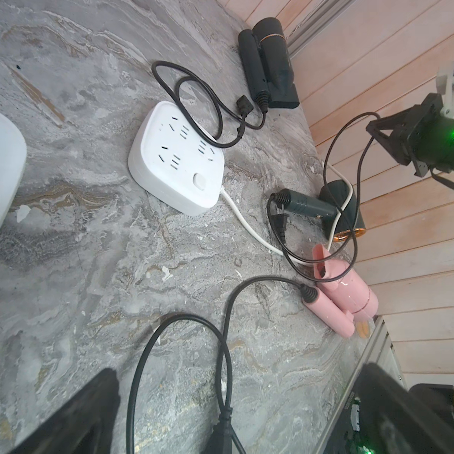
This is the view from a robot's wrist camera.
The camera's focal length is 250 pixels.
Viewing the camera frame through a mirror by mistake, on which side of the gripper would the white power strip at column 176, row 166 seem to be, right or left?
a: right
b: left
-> a
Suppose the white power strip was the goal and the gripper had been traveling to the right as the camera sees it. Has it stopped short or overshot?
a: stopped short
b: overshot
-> b
